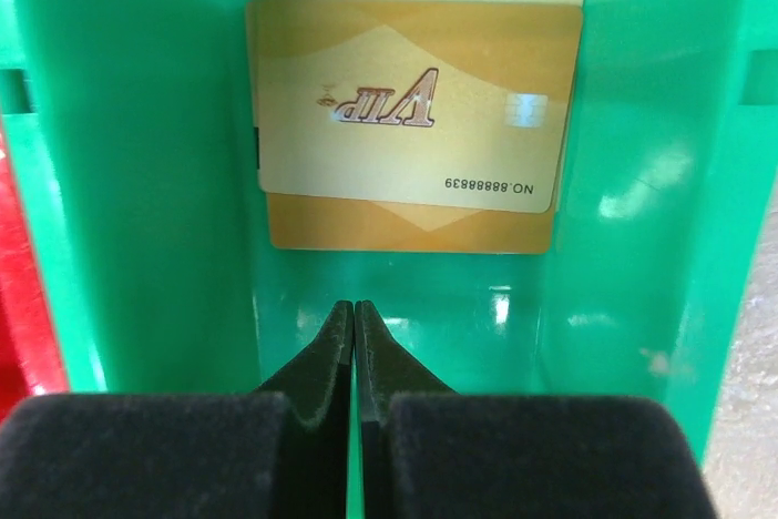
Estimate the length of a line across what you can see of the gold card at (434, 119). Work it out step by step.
True span ≈ 8.6 cm
Opposite edges: (256, 119), (564, 119)
Span in the image = 564 - 256 = 308 px
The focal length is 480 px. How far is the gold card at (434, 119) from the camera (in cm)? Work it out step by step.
Depth = focal length · true span / span in the image = 480 · 8.6 / 308 = 13.4 cm
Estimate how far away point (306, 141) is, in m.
0.140
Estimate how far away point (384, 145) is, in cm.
13.8
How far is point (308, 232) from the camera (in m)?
0.149
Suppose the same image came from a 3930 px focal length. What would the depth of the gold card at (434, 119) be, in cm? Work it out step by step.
Depth = focal length · true span / span in the image = 3930 · 8.6 / 308 = 109.7 cm
